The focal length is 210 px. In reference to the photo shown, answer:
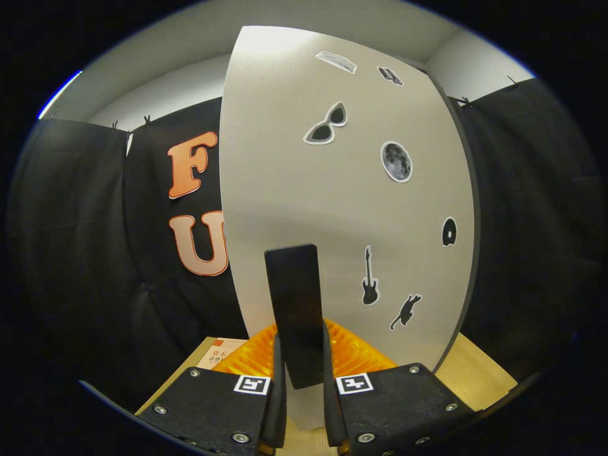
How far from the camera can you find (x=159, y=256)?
79.1cm

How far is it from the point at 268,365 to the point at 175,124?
1144 mm

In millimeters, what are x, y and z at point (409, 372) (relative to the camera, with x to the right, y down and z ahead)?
(48, 73, 61)

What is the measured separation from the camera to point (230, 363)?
0.268 ft

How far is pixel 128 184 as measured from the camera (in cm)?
77.5

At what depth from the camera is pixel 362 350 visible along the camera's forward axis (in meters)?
0.093

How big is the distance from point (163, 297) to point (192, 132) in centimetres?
91.4

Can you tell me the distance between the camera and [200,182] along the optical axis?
75.9cm

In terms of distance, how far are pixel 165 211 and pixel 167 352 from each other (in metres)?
0.890

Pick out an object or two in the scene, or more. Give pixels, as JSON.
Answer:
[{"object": "door handle", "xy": [295, 310]}]

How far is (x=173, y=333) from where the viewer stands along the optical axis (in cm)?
79.9

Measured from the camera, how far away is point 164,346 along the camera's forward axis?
75.9cm

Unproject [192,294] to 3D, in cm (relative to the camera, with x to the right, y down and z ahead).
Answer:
(-50.6, 33.8, 79.7)

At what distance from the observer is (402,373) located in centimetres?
6.1

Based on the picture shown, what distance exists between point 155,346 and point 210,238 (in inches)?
32.13
